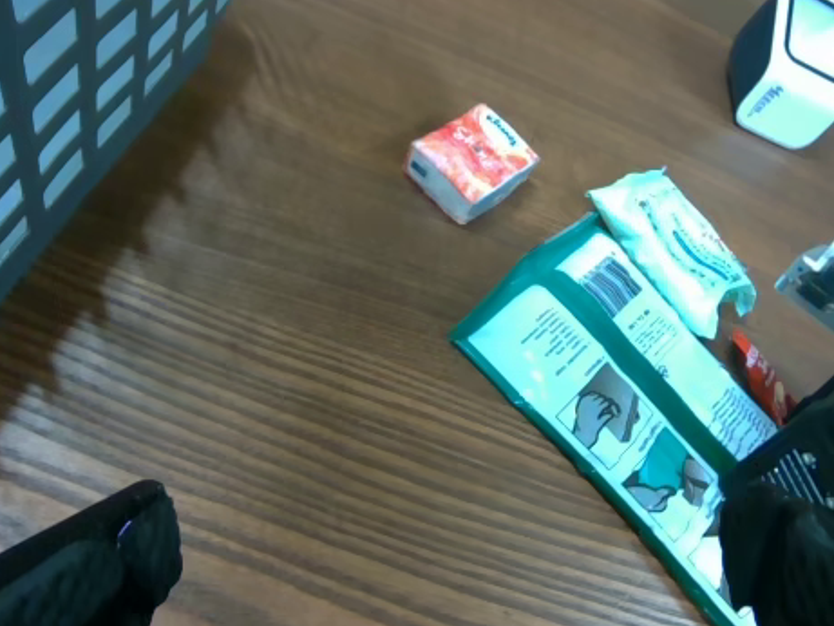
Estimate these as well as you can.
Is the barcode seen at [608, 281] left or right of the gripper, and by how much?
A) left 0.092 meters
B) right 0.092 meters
B
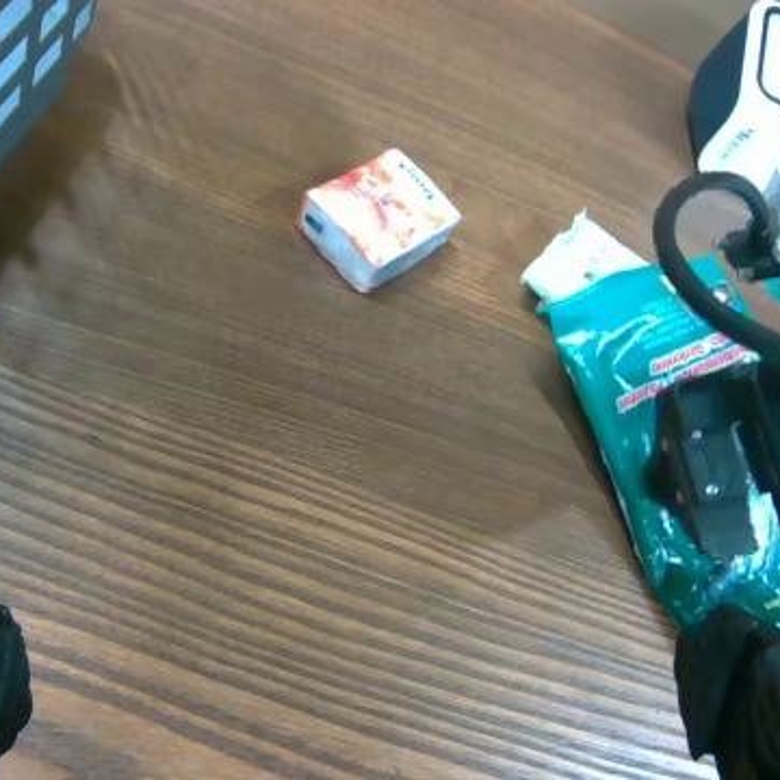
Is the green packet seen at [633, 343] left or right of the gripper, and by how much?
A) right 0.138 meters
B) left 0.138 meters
A
